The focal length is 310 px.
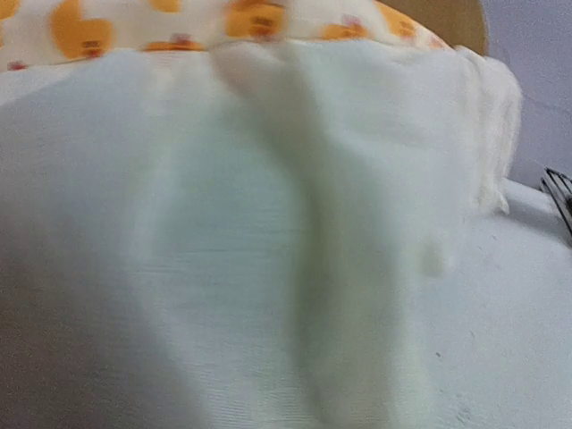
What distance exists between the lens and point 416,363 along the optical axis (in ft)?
0.503

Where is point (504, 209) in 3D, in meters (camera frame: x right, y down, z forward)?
(0.293, 0.000, 0.321)

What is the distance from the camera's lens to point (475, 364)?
14.7cm

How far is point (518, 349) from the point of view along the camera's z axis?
0.493 feet

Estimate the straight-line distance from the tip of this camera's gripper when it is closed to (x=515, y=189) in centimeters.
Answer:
48.1

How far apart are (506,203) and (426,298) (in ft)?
0.840

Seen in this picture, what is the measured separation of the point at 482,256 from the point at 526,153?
1.094 ft

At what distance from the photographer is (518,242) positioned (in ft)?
0.852

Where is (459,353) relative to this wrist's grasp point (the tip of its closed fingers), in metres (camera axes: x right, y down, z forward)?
(0.116, 0.039, 0.062)

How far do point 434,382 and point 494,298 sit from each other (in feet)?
0.335

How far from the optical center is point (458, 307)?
0.190 metres

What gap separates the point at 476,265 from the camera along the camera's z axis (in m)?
0.230

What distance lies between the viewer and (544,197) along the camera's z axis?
366 mm

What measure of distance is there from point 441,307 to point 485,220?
0.173 metres

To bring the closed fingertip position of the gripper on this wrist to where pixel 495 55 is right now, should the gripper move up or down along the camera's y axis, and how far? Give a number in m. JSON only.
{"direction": "up", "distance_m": 0.313}

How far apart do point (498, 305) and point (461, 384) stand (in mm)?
87

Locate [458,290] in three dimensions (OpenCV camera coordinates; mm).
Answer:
(141, 63, 205)

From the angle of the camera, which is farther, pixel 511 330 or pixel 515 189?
pixel 515 189

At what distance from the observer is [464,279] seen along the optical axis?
8.50 inches

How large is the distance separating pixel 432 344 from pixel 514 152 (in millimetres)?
454

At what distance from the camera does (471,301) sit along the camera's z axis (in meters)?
0.194

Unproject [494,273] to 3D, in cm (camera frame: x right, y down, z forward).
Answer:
(19.2, 5.7, 22.0)
